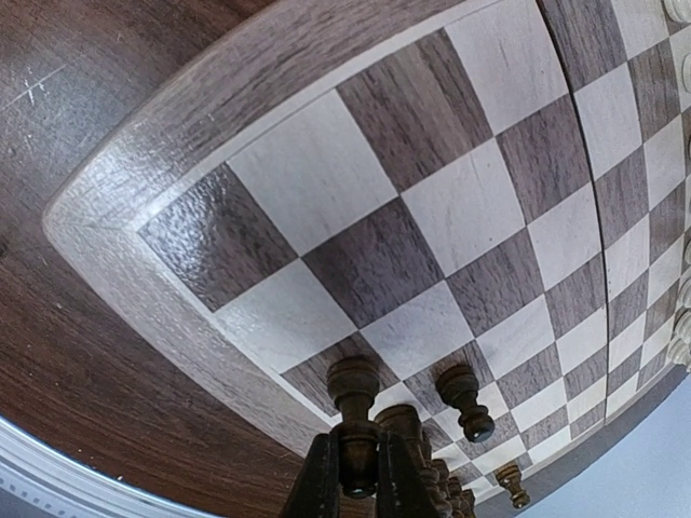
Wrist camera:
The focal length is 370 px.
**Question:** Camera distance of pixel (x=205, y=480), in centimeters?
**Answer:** It's roughly 17.7 cm from the lens.

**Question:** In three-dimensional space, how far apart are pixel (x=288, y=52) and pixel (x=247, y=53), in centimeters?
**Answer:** I'd say 0.9 cm.

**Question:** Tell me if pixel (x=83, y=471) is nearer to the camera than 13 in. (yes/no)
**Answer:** Yes

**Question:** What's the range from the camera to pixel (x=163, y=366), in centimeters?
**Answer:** The depth is 13.2 cm.

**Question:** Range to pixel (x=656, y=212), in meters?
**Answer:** Approximately 0.111 m.

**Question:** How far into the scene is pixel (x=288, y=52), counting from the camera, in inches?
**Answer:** It's about 2.7 in away.

